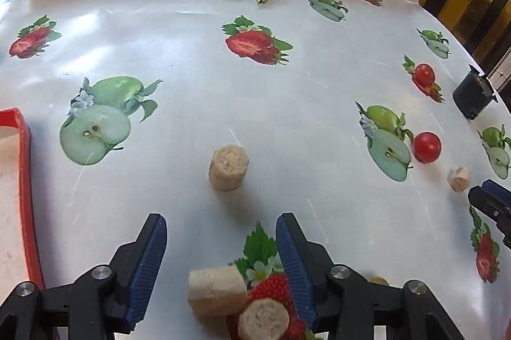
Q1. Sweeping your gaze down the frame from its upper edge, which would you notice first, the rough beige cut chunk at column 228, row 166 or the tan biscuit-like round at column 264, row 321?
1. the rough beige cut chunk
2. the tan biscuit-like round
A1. 1.

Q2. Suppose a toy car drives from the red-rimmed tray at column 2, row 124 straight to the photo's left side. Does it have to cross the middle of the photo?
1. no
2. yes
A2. 1.

